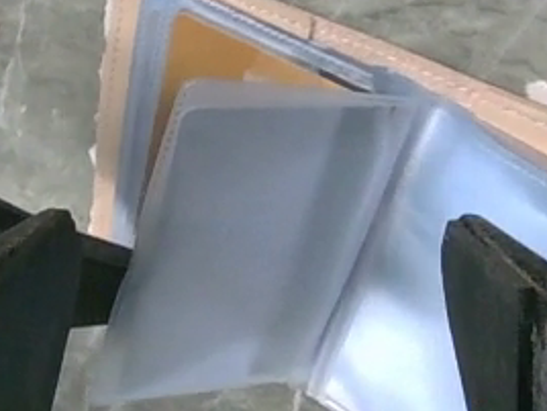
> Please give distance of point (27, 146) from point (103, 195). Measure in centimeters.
3.2 cm.
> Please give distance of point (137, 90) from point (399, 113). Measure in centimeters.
8.0 cm.
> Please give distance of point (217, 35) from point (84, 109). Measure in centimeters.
5.7 cm.
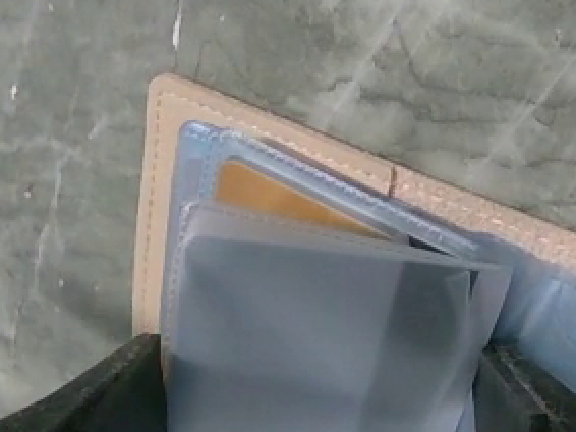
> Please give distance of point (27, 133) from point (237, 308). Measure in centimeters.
9.5 cm.
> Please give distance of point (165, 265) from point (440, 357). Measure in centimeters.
7.6 cm.
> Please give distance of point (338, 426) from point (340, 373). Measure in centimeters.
1.3 cm.
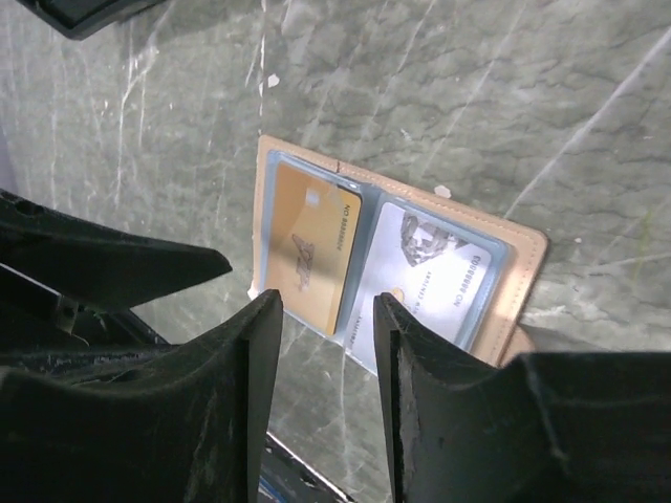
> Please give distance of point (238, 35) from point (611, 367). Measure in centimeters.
24.5 cm.
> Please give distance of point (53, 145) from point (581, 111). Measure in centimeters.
50.5 cm.
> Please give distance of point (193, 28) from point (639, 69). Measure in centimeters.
23.4 cm.
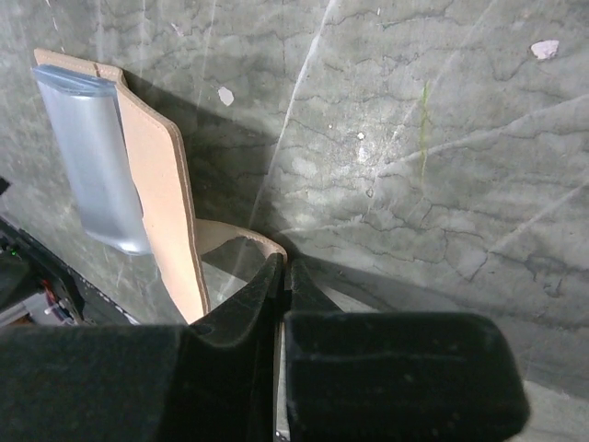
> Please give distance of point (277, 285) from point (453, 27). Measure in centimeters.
8.1 cm.
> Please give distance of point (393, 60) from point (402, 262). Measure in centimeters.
6.2 cm.
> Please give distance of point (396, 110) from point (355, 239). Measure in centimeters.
4.8 cm.
